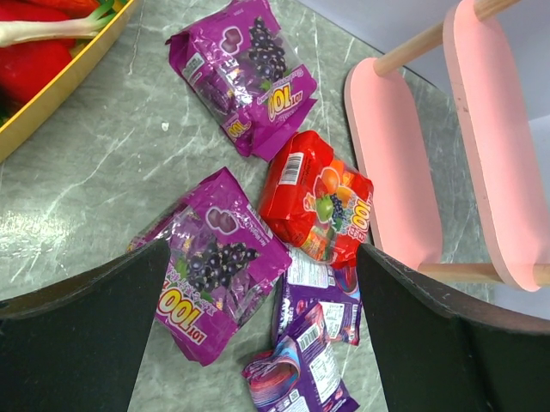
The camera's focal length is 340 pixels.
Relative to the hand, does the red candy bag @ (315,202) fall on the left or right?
Right
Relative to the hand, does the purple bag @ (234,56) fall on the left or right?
Left
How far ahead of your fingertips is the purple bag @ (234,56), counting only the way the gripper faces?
Roughly 28.2cm
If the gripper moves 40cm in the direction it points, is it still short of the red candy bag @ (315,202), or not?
No
